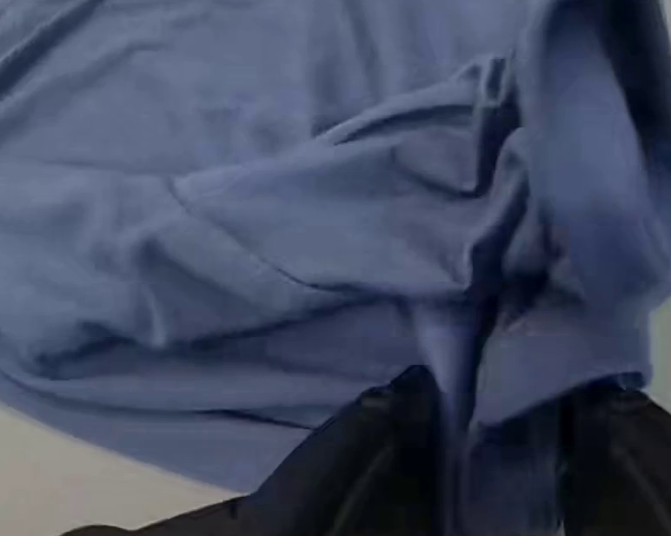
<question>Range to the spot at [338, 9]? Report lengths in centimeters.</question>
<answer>~24.0 centimeters</answer>
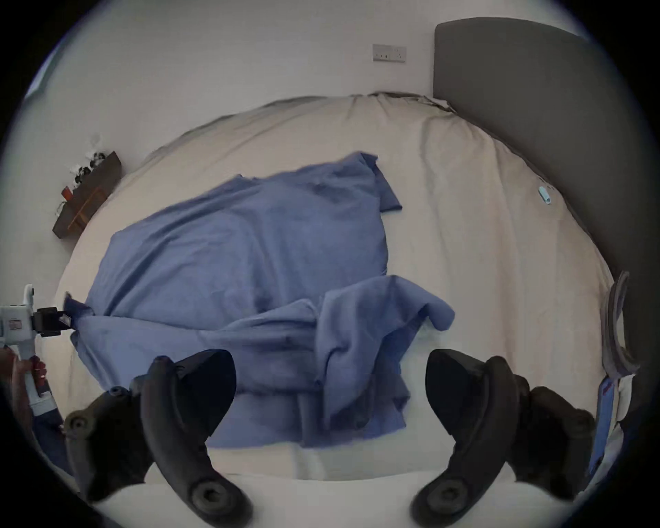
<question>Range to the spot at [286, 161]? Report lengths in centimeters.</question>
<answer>~33.1 centimeters</answer>
